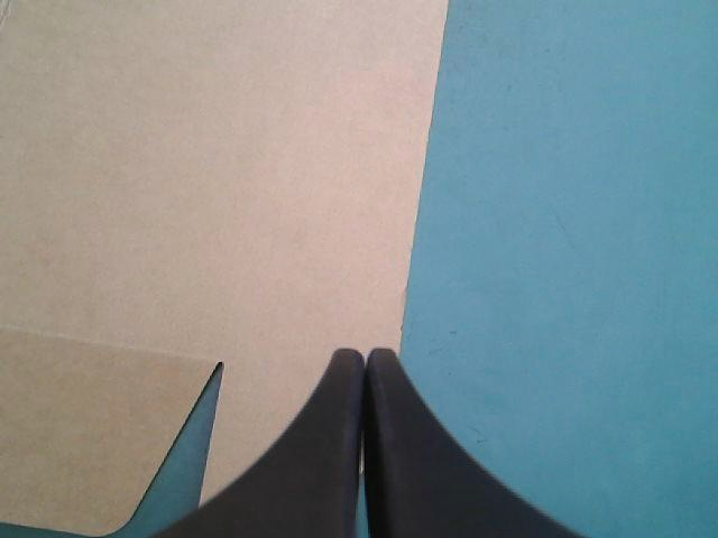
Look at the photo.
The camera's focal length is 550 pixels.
Taking 0.2 metres as the threshold, is pixel <553, 458> beyond it from the camera? Reply YES or NO.
YES
Tell me how far into the scene pixel <355, 331> sits, measured from the camera. No need to be exact.
Close to 0.33 metres.
How far into the scene is pixel <111, 239>, counting from the camera? No need to be exact.
That's 0.32 metres.
Estimate the true distance between pixel <355, 331> and pixel <111, 239>. No need to be exact.
It's about 0.15 metres.
how far pixel <539, 334> from pixel <553, 458>
No need to be exact.
approx 0.07 metres
